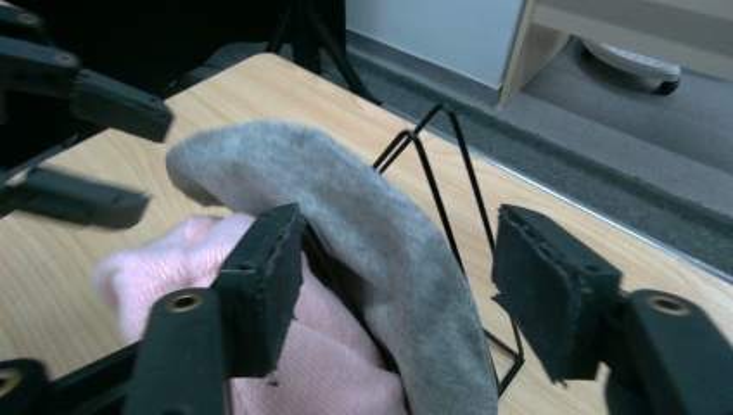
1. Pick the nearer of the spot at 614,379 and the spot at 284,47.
The spot at 614,379
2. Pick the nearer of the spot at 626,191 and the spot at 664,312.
The spot at 664,312
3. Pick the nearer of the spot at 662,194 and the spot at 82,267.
The spot at 82,267
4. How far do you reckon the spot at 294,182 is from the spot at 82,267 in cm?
Roughly 30.5 cm
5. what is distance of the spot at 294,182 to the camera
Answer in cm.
Roughly 14.1 cm
